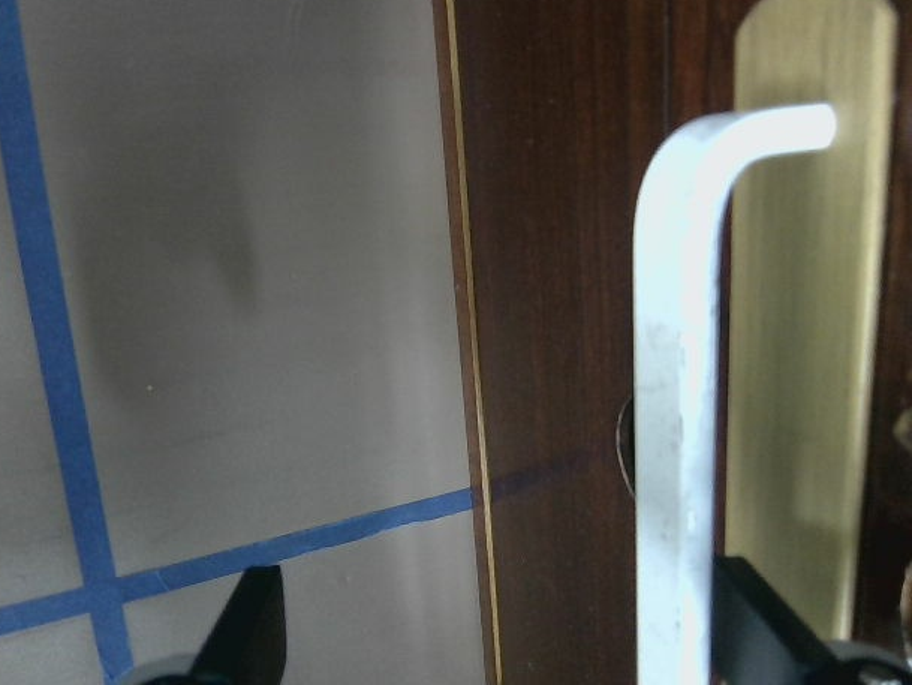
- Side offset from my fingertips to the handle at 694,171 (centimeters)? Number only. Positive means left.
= -2.8
